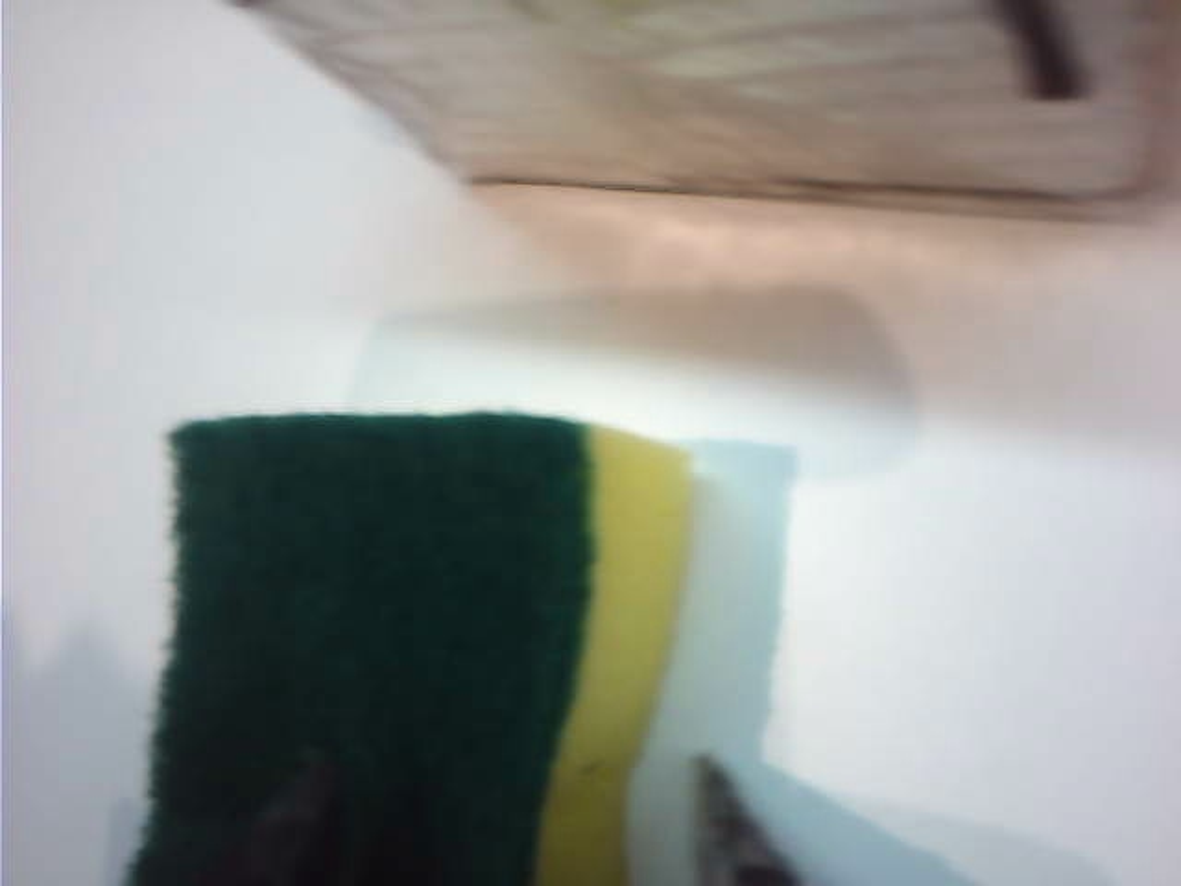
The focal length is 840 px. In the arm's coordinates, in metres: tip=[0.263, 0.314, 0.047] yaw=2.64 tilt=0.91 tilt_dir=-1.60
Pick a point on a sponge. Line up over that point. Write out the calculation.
Sponge: at (397, 646)
Spot straight below the gripper: (522, 766)
Offset right in the image ≈ -0.012 m
Offset up in the image ≈ 0.013 m
Image right, in the arm's axes = (cos(yaw), sin(yaw)) = (cos(2.64), sin(2.64)) = (-0.877, 0.481)
Image up, in the arm's axes = (-sin(yaw), cos(yaw)) = (-0.481, -0.877)
Move = offset right × image right + offset up × image up = -0.012 × (-0.877, 0.481) + 0.013 × (-0.481, -0.877) = (0.004, -0.017) m
Target = tip + move = (0.263, 0.314) + (0.004, -0.017) = (0.267, 0.297) m
Length of the move = √(0.004² + (-0.017)²) = 0.017 m
Already lined up (within 0.02 m)? 0.017 < 0.02, so yes
